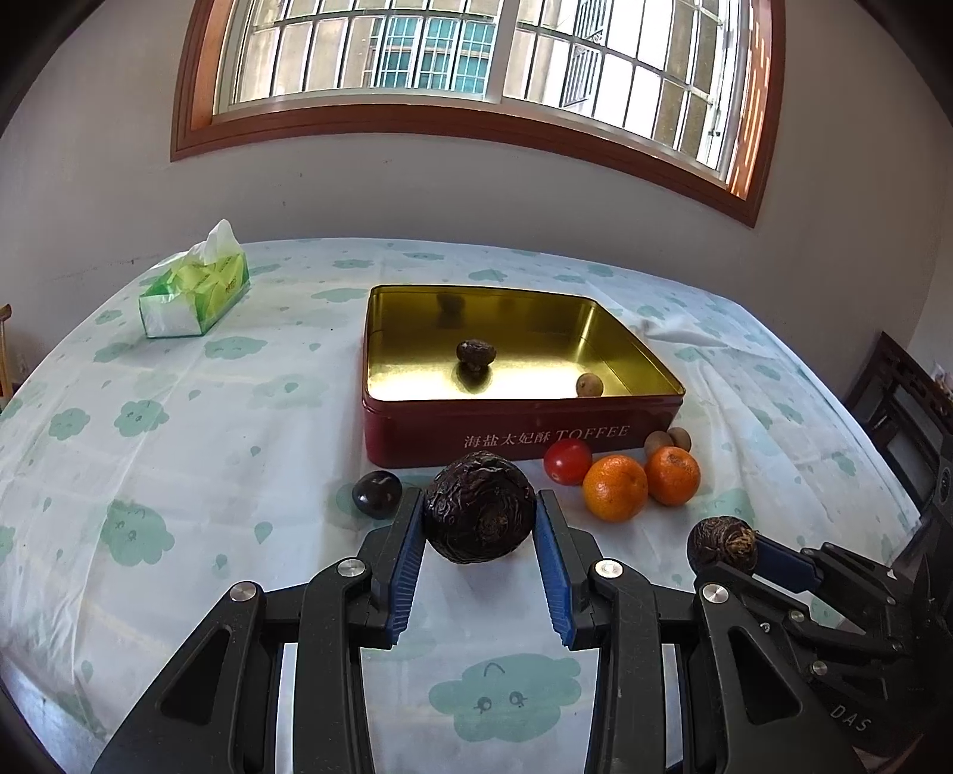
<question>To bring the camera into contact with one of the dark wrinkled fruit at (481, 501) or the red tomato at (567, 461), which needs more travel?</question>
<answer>the red tomato</answer>
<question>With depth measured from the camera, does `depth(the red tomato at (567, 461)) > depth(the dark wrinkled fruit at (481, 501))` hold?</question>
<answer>yes</answer>
